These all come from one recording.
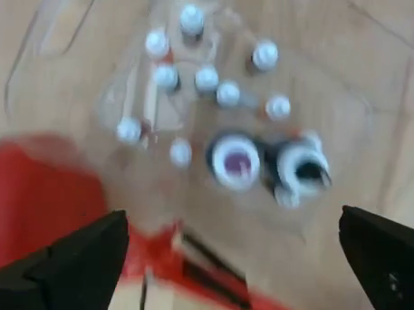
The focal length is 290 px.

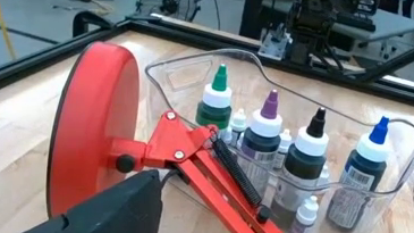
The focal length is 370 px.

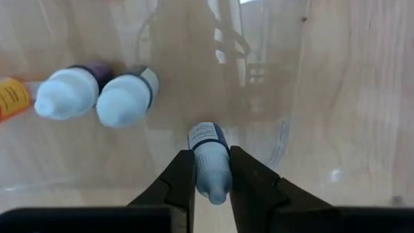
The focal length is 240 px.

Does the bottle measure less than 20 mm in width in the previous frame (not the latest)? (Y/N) N
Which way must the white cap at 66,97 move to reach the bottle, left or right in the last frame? right
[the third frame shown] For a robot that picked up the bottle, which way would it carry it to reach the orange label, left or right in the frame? left
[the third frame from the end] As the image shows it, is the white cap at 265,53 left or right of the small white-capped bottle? right
